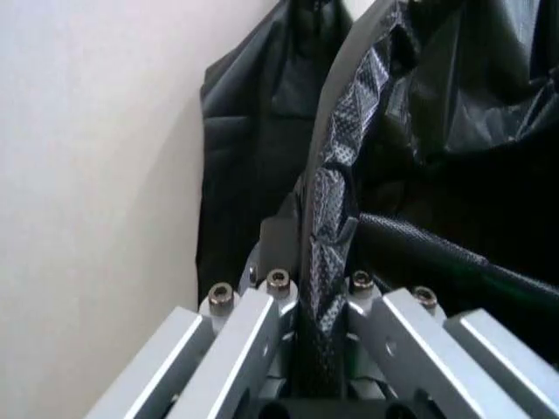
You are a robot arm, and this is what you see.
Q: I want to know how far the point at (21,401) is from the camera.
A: 0.342 m
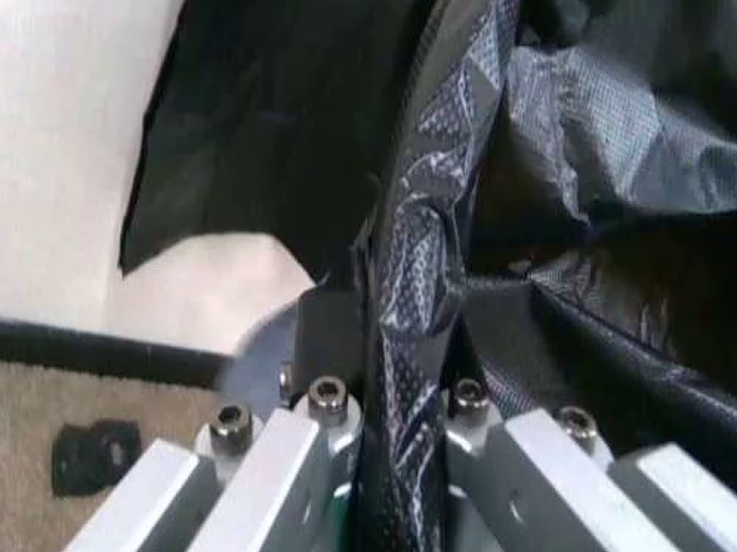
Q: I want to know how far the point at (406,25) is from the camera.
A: 0.374 m
